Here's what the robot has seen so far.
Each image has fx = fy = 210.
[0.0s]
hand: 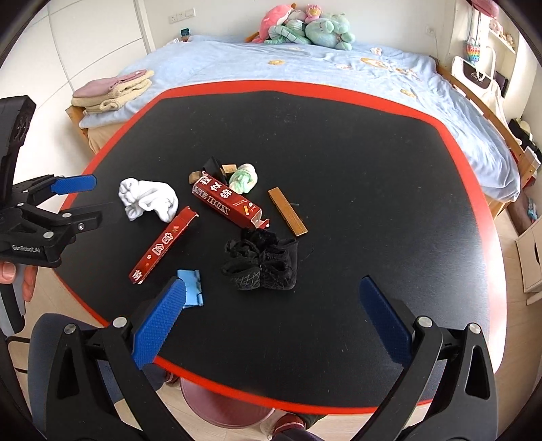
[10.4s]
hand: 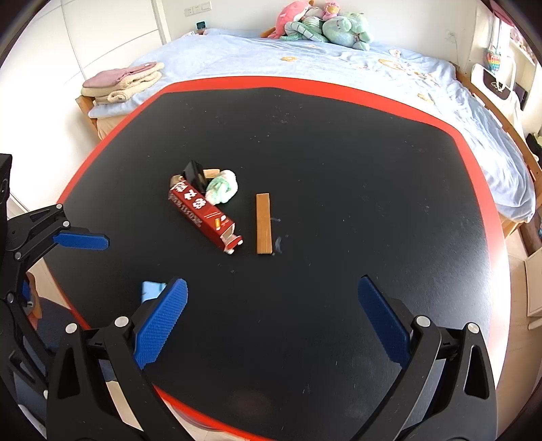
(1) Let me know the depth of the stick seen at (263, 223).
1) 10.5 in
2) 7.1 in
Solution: 2)
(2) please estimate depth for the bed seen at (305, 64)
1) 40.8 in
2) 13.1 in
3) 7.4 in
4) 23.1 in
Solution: 4)
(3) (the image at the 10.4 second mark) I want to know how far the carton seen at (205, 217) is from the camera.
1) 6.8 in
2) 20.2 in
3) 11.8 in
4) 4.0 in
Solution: 1)
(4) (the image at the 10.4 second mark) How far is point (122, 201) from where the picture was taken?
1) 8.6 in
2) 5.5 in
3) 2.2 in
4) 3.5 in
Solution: 1)
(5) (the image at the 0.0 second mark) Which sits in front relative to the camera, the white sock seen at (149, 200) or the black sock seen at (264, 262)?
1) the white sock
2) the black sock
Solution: 2)
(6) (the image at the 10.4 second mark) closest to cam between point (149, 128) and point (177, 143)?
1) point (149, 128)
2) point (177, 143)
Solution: 2)
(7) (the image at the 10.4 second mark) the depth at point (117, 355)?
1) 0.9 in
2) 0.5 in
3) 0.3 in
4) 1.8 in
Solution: 4)
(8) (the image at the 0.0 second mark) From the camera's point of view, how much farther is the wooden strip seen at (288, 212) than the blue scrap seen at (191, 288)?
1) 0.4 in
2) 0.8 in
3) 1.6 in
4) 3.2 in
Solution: 3)
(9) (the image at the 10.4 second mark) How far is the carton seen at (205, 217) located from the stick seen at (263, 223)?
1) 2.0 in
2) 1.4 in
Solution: 1)
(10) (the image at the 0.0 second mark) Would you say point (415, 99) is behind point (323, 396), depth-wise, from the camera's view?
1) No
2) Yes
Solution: 2)
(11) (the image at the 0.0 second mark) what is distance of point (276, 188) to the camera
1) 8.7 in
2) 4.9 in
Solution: 1)
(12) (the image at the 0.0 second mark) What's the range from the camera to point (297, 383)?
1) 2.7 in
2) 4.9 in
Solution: 2)
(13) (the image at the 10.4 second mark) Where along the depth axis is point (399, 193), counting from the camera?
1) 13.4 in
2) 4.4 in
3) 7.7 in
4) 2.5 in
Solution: 3)
